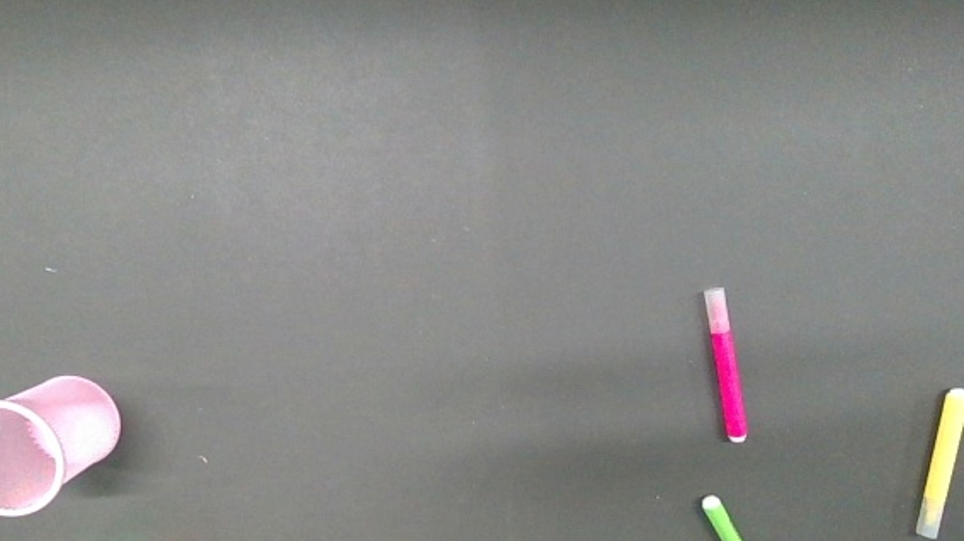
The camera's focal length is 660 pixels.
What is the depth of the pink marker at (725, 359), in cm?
55.4
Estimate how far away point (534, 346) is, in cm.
54.7
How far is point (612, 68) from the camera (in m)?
0.499
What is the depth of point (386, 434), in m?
0.568
